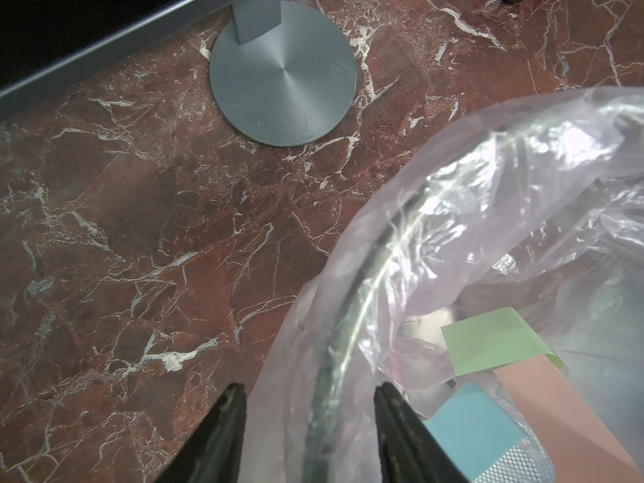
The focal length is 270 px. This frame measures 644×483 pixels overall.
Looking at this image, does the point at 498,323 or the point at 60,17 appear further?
the point at 498,323

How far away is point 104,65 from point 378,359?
9.39 inches

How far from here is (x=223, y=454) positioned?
0.071 meters

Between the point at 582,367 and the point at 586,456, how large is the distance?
49mm

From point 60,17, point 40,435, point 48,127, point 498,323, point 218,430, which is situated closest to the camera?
point 218,430

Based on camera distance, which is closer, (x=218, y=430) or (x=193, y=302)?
(x=218, y=430)

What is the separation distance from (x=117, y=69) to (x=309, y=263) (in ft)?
1.169

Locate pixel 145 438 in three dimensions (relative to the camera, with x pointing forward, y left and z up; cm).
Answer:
(30.2, 20.4, -21.2)

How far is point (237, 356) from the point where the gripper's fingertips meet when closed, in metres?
0.261

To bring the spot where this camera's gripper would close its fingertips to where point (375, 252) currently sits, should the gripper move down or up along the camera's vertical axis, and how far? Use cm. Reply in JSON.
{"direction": "up", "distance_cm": 4.7}

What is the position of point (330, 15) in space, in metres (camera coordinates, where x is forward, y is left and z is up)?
(0.392, -0.012, 0.308)

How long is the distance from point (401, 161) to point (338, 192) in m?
0.097

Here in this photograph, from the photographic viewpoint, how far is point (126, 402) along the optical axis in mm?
304

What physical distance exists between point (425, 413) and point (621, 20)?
630 mm

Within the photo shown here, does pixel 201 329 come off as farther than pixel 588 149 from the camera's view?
Yes

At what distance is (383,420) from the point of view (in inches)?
3.40

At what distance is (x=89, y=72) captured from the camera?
0.173 metres

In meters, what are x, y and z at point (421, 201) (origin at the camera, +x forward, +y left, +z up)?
(0.080, -0.029, 0.011)

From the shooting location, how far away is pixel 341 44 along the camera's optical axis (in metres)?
0.375

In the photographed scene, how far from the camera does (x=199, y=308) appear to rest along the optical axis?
32.5cm

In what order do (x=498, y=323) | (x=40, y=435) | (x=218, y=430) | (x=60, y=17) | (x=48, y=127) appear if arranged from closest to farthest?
(x=218, y=430) → (x=60, y=17) → (x=498, y=323) → (x=40, y=435) → (x=48, y=127)

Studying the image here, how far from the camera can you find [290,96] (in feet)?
1.176

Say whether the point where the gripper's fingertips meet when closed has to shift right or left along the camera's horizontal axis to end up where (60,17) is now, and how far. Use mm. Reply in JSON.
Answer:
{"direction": "left", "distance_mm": 142}

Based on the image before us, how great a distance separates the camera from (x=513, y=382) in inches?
8.15

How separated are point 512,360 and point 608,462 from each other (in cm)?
6.1

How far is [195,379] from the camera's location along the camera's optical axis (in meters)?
0.315

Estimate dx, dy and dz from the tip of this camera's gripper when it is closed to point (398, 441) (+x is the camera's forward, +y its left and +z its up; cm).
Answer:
(-2.2, -2.5, 0.0)
